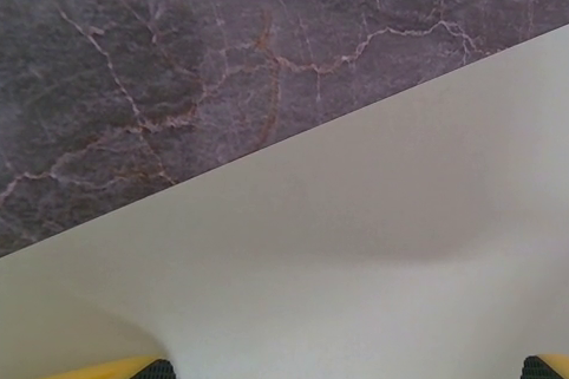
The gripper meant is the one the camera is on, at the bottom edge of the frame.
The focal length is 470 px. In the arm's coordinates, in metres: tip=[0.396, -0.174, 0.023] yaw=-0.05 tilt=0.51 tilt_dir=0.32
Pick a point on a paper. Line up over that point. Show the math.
Paper: pixel (347, 289)
Where the gripper would land: (317, 341)
Gap right in the picture ≈ 0.007 m
Gap up in the picture ≈ 0.011 m
Picture right, in the arm's axes = (cos(yaw), sin(yaw)) = (cos(-0.05), sin(-0.05)) = (0.999, -0.050)
Picture up, in the arm's axes = (-sin(yaw), cos(yaw)) = (0.050, 0.999)
Move = gap right × picture right + gap up × picture up = 0.007 × (0.999, -0.050) + 0.011 × (0.050, 0.999) = (0.008, 0.011) m
Goal = tip + move = (0.396, -0.174) + (0.008, 0.011) = (0.404, -0.163) m
Distance to move = √(0.008² + 0.011²) = 0.014 m
Lined up before the move (within 0.02 m)? 0.014 < 0.02, so yes
